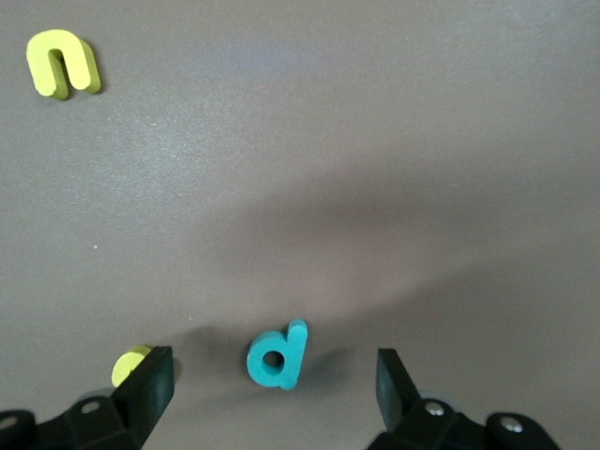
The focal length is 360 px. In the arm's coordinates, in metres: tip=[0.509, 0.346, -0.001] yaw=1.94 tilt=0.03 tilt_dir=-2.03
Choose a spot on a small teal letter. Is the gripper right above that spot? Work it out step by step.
Small teal letter: pixel (282, 375)
Where the gripper would land: (278, 358)
Gap right in the image ≈ 0.001 m
Gap up in the image ≈ -0.008 m
Image right, in the arm's axes = (cos(yaw), sin(yaw)) = (cos(1.94), sin(1.94)) = (-0.361, 0.933)
Image up, in the arm's axes = (-sin(yaw), cos(yaw)) = (-0.933, -0.361)
Move = gap right × image right + gap up × image up = 0.001 × (-0.361, 0.933) + (-0.008) × (-0.933, -0.361) = (0.007, 0.004) m
Goal = tip + move = (0.509, 0.346) + (0.007, 0.004) = (0.516, 0.350) m
Distance to move = √(0.007² + 0.004²) = 0.008 m
Lined up (within 0.02 m)? 0.008 < 0.02, so yes
